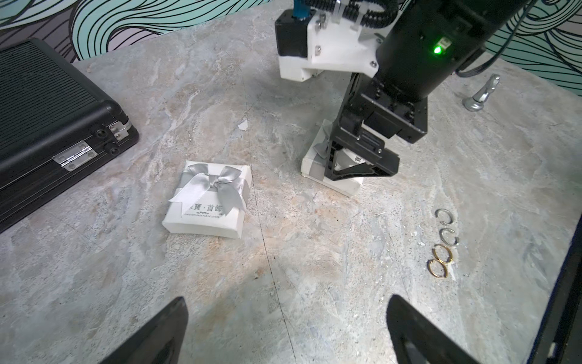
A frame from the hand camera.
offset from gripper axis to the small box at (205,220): 0.081 m to the left and 0.032 m down
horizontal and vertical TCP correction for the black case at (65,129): 0.240 m to the left and 0.039 m up
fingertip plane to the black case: 0.160 m
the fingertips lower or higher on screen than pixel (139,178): lower
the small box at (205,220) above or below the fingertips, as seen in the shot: above
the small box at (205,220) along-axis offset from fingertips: 0.103 m
